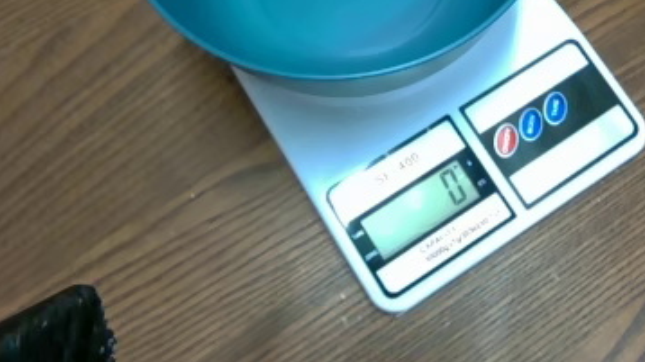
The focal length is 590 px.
Question: Estimate the display at x=442, y=193's real width, not how big it looks in the image. Answer in a sentence.
Answer: For the display at x=442, y=193, the width is 0.021m.

Question: Quick question, how long is the display at x=442, y=193? Answer in a sentence.
Answer: Based on the photo, the length of the display at x=442, y=193 is estimated at 0.051m.

Question: What's the depth of the display at x=442, y=193 in this frame? Answer in a sentence.
Answer: From where the picture was taken, the display at x=442, y=193 is about 0.263m away.

